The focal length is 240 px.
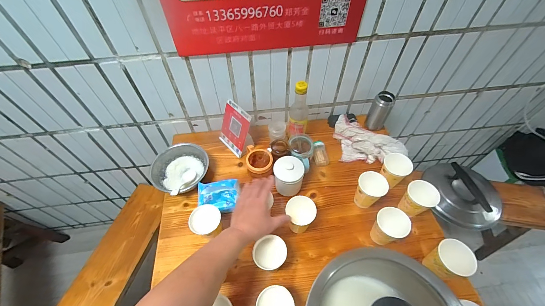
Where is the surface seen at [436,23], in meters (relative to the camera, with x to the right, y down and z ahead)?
(0.467, -0.370, 0.688)

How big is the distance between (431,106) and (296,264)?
81.2 centimetres

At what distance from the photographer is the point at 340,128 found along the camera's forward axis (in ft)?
2.83

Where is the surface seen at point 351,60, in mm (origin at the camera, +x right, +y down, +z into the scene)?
(249, -289, 755)

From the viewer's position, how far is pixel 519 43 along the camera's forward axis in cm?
78.2

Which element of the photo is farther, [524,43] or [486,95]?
[486,95]

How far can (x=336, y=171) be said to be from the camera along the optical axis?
0.80 metres

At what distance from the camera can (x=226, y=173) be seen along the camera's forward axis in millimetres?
810

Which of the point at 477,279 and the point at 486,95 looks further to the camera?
the point at 477,279

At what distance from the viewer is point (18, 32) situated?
0.59m

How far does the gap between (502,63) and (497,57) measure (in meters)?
0.04

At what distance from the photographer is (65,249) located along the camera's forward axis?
1337 millimetres

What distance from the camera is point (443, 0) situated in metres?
0.64

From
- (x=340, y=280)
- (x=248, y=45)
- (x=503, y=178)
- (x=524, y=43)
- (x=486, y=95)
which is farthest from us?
(x=503, y=178)

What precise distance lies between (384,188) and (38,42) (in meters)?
0.96

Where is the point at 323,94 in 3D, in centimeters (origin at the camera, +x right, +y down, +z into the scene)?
(18.0, -20.6, 85.0)

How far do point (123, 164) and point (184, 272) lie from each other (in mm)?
836

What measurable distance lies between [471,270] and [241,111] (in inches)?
27.52

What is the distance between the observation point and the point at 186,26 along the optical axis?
0.60 metres

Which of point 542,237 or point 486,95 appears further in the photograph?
point 542,237

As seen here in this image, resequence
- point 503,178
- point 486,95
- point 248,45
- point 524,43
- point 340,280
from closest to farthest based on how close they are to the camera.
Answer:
point 340,280 < point 248,45 < point 524,43 < point 486,95 < point 503,178

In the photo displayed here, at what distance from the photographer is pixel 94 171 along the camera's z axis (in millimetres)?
1042

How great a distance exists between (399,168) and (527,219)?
74.6 cm
